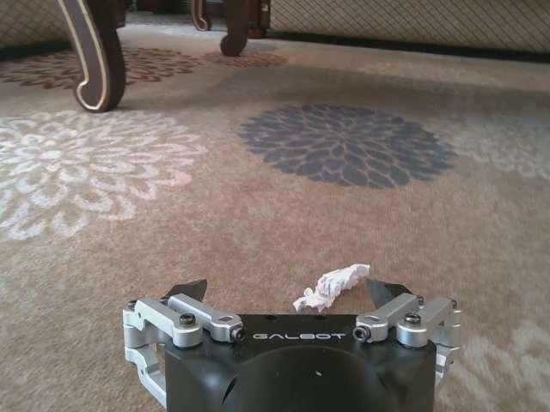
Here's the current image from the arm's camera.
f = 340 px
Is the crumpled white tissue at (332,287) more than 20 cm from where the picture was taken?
yes
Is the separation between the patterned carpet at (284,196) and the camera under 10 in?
no
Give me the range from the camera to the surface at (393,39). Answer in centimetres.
The surface at (393,39) sits about 144.3 cm away.
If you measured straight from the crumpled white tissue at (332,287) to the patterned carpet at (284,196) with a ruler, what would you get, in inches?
Around 6.6 in.
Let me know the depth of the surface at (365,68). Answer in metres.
1.122 m from the camera.
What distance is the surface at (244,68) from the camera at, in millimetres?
Maybe 1045 mm.
